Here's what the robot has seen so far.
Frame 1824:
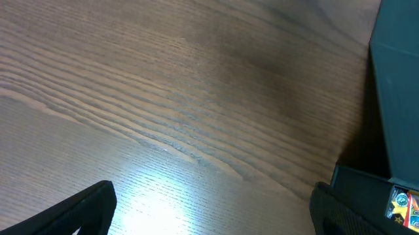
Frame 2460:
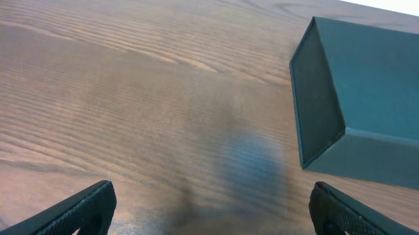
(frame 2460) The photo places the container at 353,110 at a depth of eighteen centimetres.
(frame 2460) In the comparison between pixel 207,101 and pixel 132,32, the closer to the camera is pixel 207,101.
